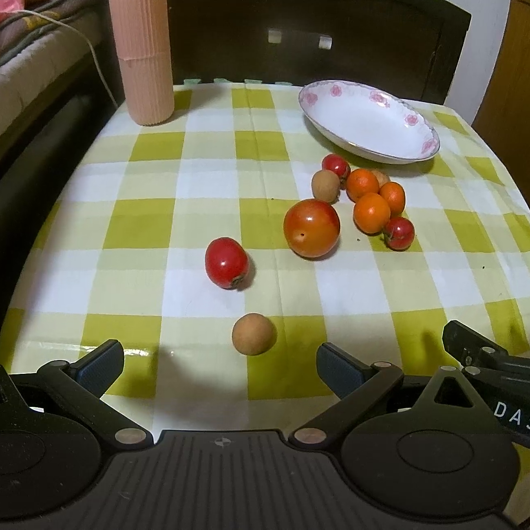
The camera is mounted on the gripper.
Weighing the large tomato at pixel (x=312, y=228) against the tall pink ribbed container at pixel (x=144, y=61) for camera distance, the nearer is the large tomato.
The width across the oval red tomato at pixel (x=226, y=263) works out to 3 cm.
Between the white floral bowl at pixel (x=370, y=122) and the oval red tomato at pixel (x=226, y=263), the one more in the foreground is the oval red tomato.
